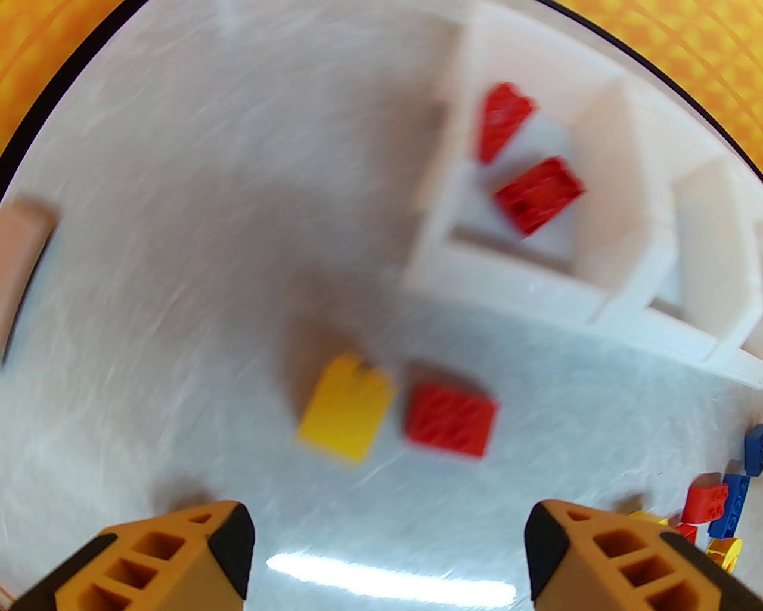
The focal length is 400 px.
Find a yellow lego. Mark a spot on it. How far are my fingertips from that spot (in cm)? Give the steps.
Where the fingertips would meet: pixel (358, 504), depth ≈ 9.2 cm
Yellow lego: pixel (345, 409), depth ≈ 17.2 cm
Ahead = object depth - fingertip depth = 17.2 - 9.2 = 8.0 cm
Right of the fingertips ≈ -1.0 cm
Down from the fingertips ≈ -0.7 cm
Distance = √(ahead² + right² + down²) = √(8.0² + (-1.0)² + (-0.7)²) = 8.1 cm
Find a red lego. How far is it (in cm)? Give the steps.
Pixel: (449, 417)
Opposite edges: (441, 450), (457, 387)
Span in pixels = √((457 - 441)² + (450 - 387)²) = 65 px
Physical span ≈ 3.2 cm
Depth = focal length × physical span / span in pixels = 400 × 3.2 / 65 = 19.7 cm
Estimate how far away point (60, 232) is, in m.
0.189
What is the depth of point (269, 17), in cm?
23.9
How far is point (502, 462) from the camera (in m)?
0.210
